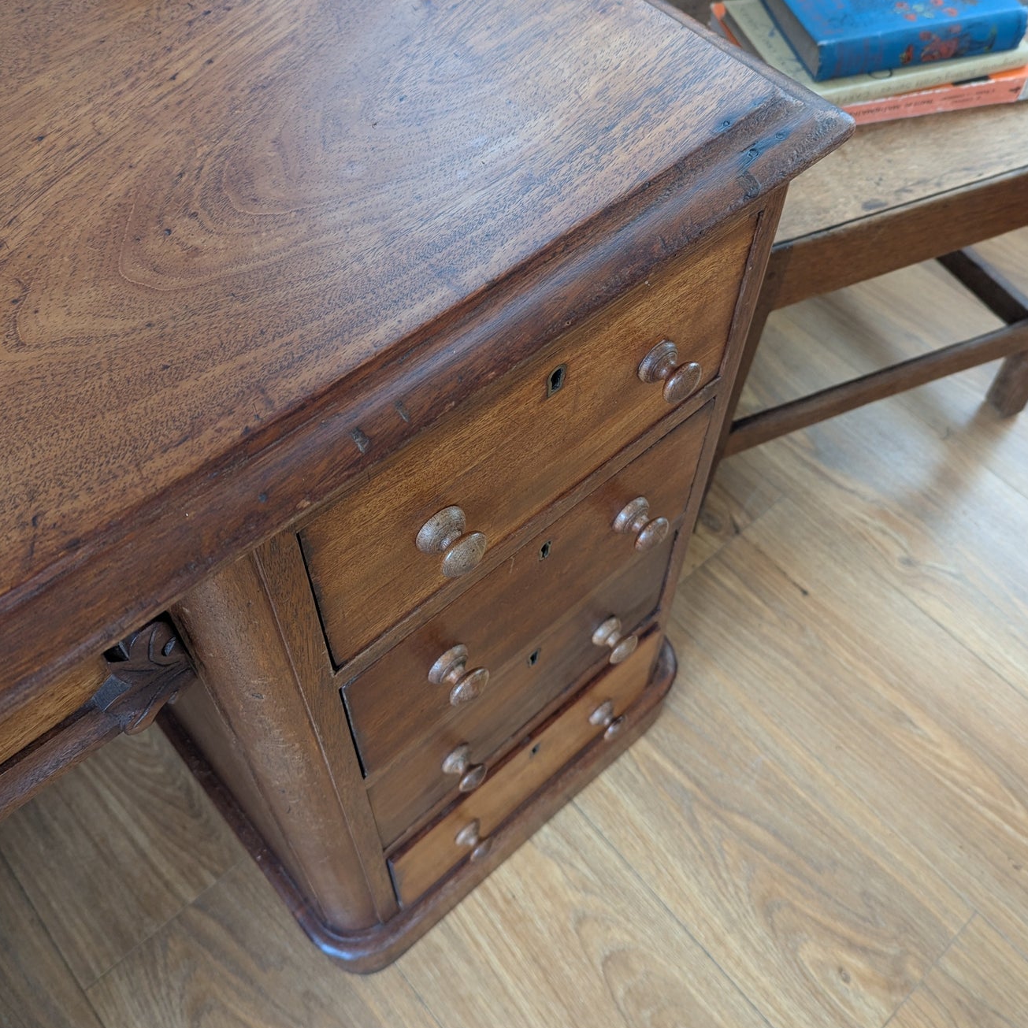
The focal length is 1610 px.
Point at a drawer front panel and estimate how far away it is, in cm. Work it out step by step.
Location: (517, 447)
Opposite edges: (321, 607), (752, 231)
Size in pixels = sqrt((752 - 321)^2 + (607 - 231)^2) = 572 px
Physical size: about 29.5 cm
Depth = focal length * physical size / size in pixels = 1610 * 29.5 / 572 = 83.0 cm
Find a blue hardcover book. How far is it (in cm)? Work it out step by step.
Location: (891, 5)
Opposite edges: (763, 1), (1026, 8)
Size in pixels = sqrt((1026 - 763)^2 + (8 - 1)^2) = 263 px
Physical size: about 19.1 cm
Depth = focal length * physical size / size in pixels = 1610 * 19.1 / 263 = 116.9 cm
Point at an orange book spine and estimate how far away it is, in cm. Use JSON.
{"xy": [957, 96], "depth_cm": 117.2}
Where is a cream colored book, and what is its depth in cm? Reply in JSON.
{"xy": [856, 87], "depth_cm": 115.0}
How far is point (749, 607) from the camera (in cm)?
135.8
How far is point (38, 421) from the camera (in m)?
0.724
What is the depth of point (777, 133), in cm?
79.8
